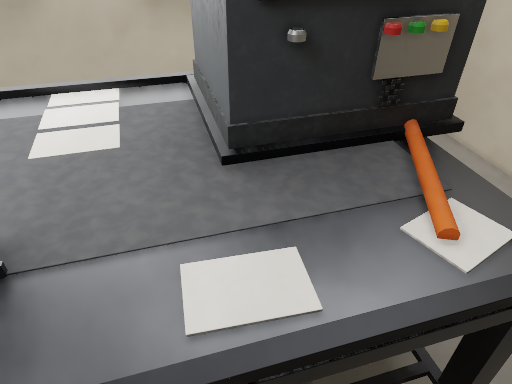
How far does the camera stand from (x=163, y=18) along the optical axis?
8.098ft

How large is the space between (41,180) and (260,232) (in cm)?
67.0

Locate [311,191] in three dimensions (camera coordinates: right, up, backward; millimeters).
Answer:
(157, 1, -1066)

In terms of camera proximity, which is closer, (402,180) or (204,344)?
(204,344)

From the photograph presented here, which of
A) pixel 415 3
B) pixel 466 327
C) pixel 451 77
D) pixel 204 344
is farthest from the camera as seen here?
pixel 451 77

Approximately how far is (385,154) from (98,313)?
95.7 centimetres

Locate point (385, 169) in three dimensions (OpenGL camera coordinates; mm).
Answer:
(400, 69, -1162)

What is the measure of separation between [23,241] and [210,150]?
1.941 feet

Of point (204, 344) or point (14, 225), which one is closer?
point (204, 344)

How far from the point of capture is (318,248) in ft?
2.925

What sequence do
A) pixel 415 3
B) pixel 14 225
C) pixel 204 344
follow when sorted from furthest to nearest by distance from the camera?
pixel 415 3 > pixel 14 225 > pixel 204 344

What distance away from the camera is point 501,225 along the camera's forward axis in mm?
952

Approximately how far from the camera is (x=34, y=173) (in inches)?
44.34

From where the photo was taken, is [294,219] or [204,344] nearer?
[204,344]

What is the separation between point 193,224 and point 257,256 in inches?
7.68

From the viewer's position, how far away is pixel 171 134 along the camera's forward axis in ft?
4.377

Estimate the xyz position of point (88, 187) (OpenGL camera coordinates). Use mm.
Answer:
(-476, 13, -1071)

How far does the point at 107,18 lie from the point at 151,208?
190.7 cm

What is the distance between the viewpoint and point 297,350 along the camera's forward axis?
644mm

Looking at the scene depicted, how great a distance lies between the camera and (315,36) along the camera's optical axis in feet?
3.494

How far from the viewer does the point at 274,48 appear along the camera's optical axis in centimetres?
105.1

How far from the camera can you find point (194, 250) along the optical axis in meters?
0.882

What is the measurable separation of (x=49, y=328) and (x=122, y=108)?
1.002 m
